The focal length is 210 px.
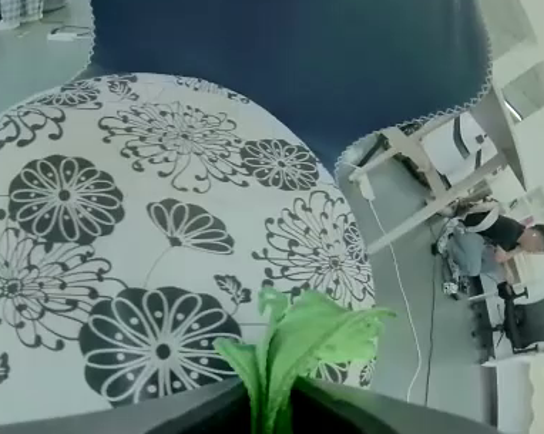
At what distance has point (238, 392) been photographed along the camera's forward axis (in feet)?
0.236

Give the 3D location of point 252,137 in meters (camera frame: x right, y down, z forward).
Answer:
(-0.020, -0.085, 0.230)

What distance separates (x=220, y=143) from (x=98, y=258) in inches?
5.70

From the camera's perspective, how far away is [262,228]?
0.177 m

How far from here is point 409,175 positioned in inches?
76.82

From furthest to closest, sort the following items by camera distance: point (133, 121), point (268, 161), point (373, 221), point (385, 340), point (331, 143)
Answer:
point (373, 221) > point (385, 340) > point (331, 143) > point (268, 161) > point (133, 121)

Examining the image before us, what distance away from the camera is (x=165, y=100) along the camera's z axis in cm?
19.9

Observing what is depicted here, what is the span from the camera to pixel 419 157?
811mm

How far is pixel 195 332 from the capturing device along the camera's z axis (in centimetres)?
10.8

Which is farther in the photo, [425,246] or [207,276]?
[425,246]

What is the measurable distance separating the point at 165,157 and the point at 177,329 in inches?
5.34

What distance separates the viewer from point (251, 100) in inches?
9.88

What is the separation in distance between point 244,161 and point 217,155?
1.03 inches

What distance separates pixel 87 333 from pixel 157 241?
7.0 cm

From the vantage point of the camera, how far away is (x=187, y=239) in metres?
0.142

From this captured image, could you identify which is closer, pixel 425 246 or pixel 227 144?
pixel 227 144

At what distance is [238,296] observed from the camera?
0.444 feet

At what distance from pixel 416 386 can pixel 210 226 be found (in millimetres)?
1060

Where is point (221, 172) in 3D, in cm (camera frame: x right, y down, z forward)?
(-4.4, -3.9, 19.0)

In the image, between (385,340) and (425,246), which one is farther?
(425,246)

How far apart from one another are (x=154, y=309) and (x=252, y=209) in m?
0.109

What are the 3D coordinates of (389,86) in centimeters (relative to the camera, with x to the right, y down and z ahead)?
(13.2, -15.9, 22.5)

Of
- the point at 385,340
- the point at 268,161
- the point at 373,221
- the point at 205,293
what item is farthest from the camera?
the point at 373,221
